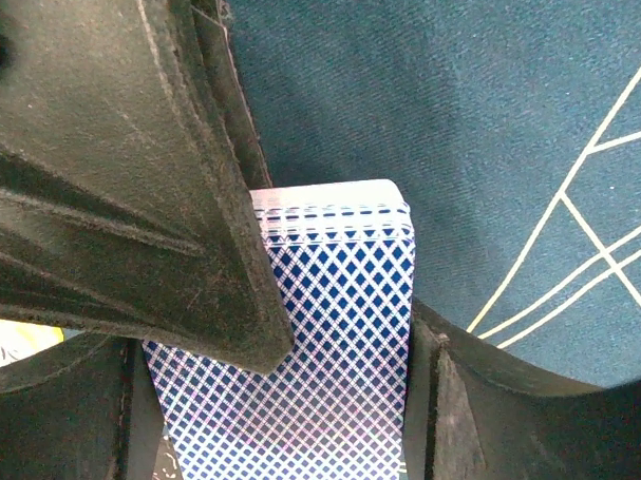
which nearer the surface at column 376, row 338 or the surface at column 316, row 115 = The surface at column 376, row 338.
